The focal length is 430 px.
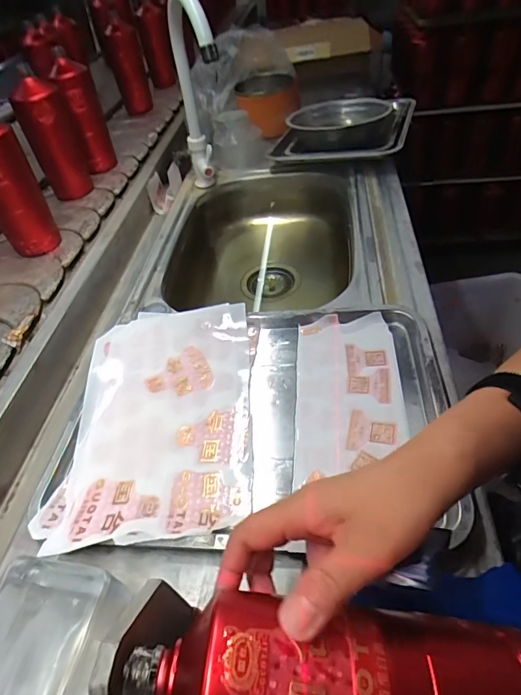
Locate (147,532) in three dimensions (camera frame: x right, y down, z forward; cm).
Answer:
(-9.5, 15.5, 36.5)

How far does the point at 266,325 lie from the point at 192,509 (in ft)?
0.810

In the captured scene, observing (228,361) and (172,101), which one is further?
(172,101)

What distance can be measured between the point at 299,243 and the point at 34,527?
0.643m

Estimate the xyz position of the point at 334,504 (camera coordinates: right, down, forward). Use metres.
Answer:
(0.041, 0.087, 0.239)

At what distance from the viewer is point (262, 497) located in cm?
39.2

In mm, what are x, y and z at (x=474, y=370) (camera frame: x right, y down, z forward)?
(699, 76, 1417)

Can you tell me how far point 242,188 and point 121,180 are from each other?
0.242m

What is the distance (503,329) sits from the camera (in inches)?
52.45

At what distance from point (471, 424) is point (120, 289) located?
585mm

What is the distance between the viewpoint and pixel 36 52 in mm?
1052

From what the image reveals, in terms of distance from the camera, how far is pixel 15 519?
0.451 metres

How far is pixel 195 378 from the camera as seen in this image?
1.659 feet

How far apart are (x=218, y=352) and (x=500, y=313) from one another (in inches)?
42.83

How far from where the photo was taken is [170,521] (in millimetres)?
378

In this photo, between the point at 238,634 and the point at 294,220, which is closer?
the point at 238,634

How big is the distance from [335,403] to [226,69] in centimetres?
81.6

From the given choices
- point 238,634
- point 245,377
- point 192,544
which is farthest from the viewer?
point 245,377

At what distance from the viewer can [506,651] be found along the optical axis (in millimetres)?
216

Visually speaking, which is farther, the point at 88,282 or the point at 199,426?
the point at 88,282

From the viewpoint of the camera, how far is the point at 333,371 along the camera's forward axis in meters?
0.486

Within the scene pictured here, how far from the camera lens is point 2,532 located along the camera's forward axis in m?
0.441

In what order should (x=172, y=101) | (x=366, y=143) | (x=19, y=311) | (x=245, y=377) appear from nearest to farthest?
1. (x=245, y=377)
2. (x=19, y=311)
3. (x=366, y=143)
4. (x=172, y=101)
